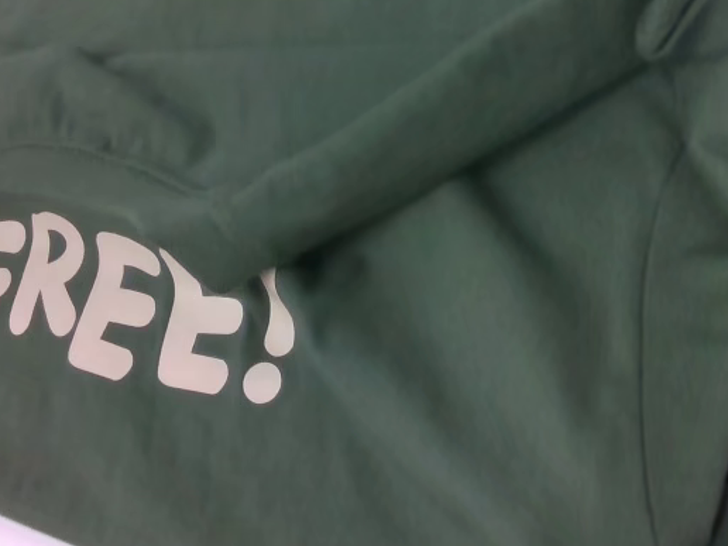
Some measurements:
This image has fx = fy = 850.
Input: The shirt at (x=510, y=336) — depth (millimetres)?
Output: 233mm
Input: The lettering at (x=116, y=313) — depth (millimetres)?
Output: 317mm
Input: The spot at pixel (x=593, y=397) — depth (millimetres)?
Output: 217mm
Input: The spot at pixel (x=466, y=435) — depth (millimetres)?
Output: 233mm
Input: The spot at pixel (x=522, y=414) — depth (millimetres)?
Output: 224mm
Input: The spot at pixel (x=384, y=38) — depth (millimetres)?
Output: 293mm
